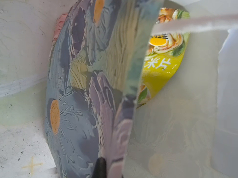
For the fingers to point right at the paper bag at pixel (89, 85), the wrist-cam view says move up.
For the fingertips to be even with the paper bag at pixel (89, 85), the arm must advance 3.1cm.
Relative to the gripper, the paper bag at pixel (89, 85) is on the left.
